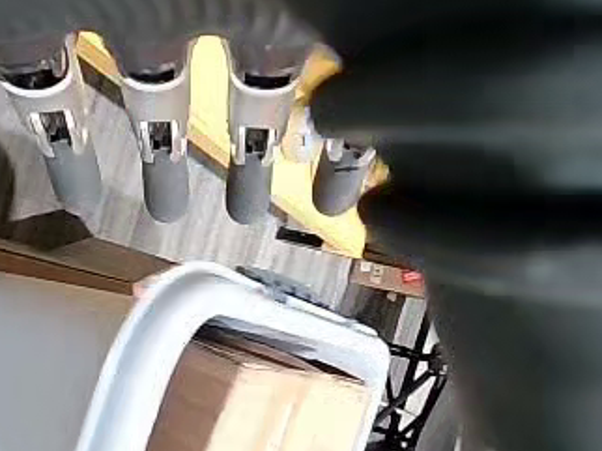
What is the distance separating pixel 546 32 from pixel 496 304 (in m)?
0.02

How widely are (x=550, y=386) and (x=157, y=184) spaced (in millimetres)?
119

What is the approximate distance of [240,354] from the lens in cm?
30.3

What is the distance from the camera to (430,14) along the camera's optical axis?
0.191ft

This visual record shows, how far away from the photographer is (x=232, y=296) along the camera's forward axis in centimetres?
29.1

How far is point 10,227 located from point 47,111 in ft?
2.13

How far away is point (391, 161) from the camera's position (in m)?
0.07

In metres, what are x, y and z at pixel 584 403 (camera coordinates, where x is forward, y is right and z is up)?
(0.055, 0.025, -0.016)

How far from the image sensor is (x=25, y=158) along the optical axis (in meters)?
0.69

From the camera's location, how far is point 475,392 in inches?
2.50

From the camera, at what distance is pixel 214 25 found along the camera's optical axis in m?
0.09

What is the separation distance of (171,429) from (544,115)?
0.27 m

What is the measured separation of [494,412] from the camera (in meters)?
0.06

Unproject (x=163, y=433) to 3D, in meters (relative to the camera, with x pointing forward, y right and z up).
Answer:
(0.281, -0.072, -0.109)

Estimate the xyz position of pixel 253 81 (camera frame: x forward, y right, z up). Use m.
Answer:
(0.121, -0.010, 0.029)

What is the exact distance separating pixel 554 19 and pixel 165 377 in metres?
0.23

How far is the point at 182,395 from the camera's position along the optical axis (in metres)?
0.28

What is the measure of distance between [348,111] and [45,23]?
0.05 meters
